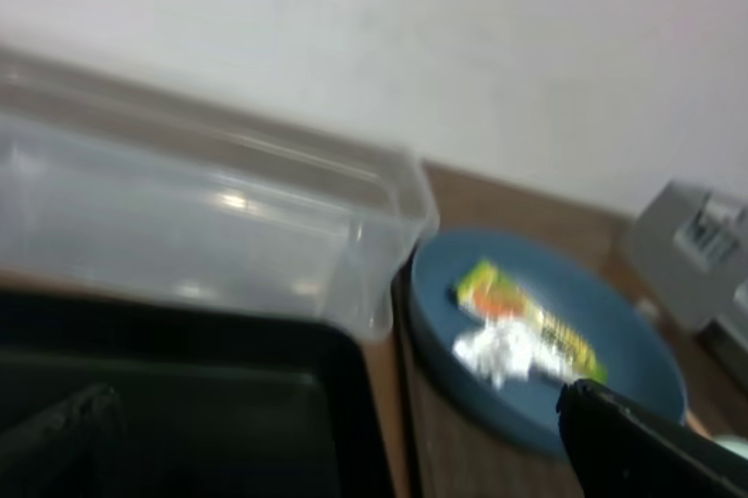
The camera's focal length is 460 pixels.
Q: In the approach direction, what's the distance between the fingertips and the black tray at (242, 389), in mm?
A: About 129 mm.
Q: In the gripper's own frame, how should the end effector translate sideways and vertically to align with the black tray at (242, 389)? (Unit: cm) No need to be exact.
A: The gripper should go 5 cm to the left and 12 cm down.
